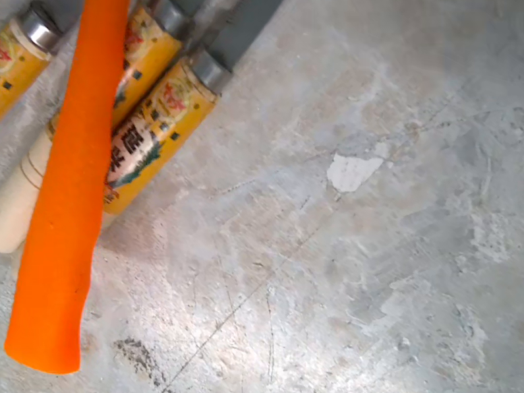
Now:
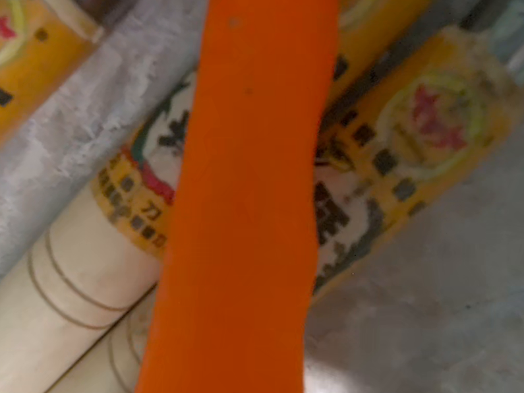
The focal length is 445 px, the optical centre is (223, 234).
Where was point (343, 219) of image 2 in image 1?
[141, 140]
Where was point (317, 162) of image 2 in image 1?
[134, 115]
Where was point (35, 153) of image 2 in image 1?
[28, 112]
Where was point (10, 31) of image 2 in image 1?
[9, 57]
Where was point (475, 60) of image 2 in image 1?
[184, 72]
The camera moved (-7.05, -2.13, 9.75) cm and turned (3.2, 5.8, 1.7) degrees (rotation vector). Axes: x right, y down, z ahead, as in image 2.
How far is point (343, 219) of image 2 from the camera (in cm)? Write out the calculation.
Match in image 1: (141, 140)
Lens distortion: small, but non-square pixels can throw off triangulation
Depth by eye ≈ 7.5 cm
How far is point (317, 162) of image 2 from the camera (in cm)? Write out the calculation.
Match in image 1: (134, 115)
Lens distortion: small, but non-square pixels can throw off triangulation
Depth by eye ≈ 7.7 cm
